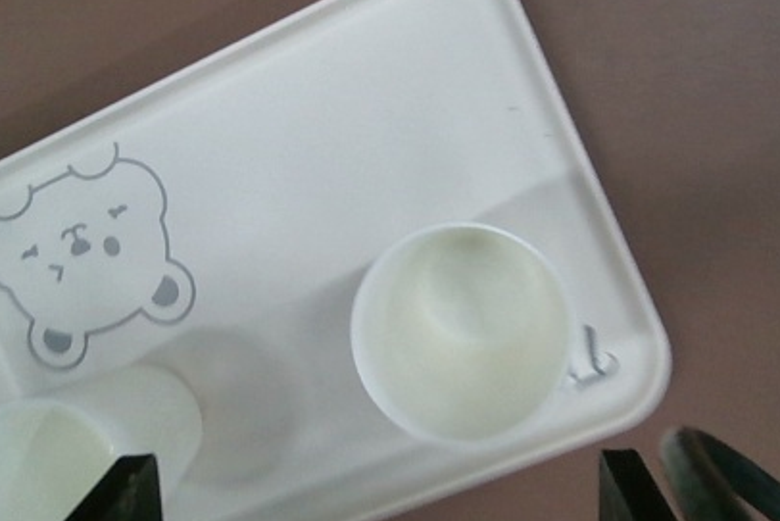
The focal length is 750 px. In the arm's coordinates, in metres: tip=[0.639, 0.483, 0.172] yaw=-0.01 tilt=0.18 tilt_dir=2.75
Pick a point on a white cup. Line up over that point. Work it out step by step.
White cup: at (35, 452)
Spot straight below the gripper: (463, 307)
Gap right in the image ~ -0.158 m
Gap up in the image ~ -0.045 m
Image right, in the arm's axes = (cos(yaw), sin(yaw)) = (cos(-0.01), sin(-0.01)) = (1.000, -0.010)
Image up, in the arm's axes = (-sin(yaw), cos(yaw)) = (0.010, 1.000)
Move = gap right * image right + gap up * image up = -0.158 * (1.000, -0.010) + (-0.045) * (0.010, 1.000) = (-0.158, -0.043) m
New position = tip + move = (0.639, 0.483) + (-0.158, -0.043) = (0.481, 0.440) m
Distance to move = sqrt((-0.158)**2 + (-0.043)**2) = 0.164 m
Lined up to begin with (within 0.02 m)? 0.164 >= 0.02, so no
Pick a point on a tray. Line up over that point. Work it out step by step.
Tray: at (241, 189)
Spot straight below the gripper: (463, 307)
Gap right in the image ~ -0.102 m
Gap up in the image ~ 0.053 m
Image right, in the arm's axes = (cos(yaw), sin(yaw)) = (cos(-0.01), sin(-0.01)) = (1.000, -0.010)
Image up, in the arm's axes = (-sin(yaw), cos(yaw)) = (0.010, 1.000)
Move = gap right * image right + gap up * image up = -0.102 * (1.000, -0.010) + 0.053 * (0.010, 1.000) = (-0.101, 0.054) m
New position = tip + move = (0.639, 0.483) + (-0.101, 0.054) = (0.538, 0.537) m
Distance to move = sqrt((-0.101)**2 + 0.054**2) = 0.115 m
Lined up to begin with (within 0.02 m)? 0.115 >= 0.02, so no
